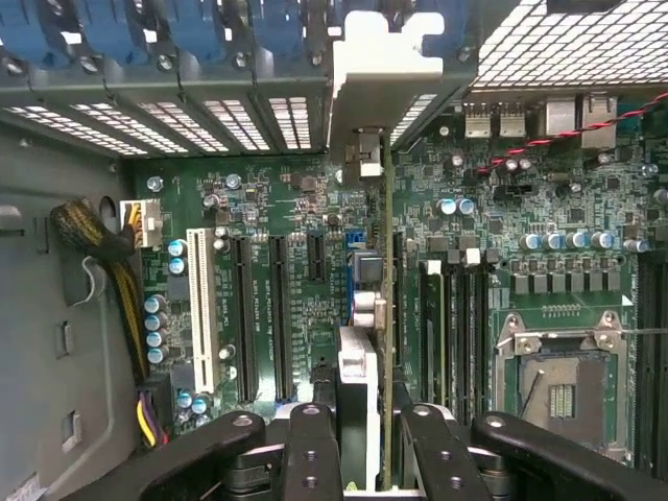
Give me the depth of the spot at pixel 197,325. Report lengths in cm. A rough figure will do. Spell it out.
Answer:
Twenty-one centimetres
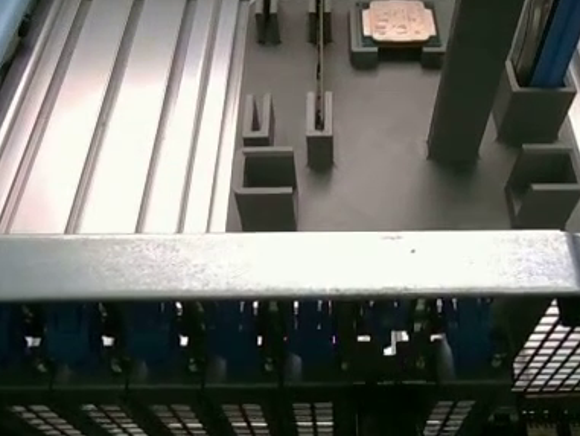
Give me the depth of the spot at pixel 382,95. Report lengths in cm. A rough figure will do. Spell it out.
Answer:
Thirty-nine centimetres
